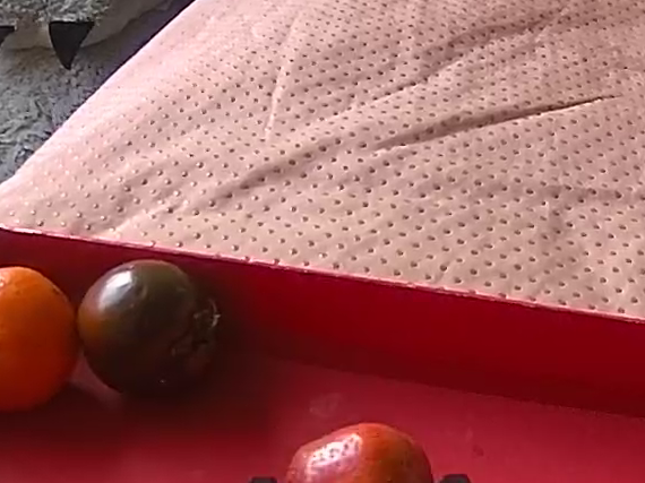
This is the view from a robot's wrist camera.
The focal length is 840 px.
To centre the red tray near (634, 353) in a zoomed-in view, which direction should the image itself be dragged, left or right?
left
Is it false that the red tray near (634, 353) sits right of the photo's centre?
no
For the dark purple fruit near (149, 327) to come early in a sideways sweep across the picture, which side should the sweep start on, left or right?
left
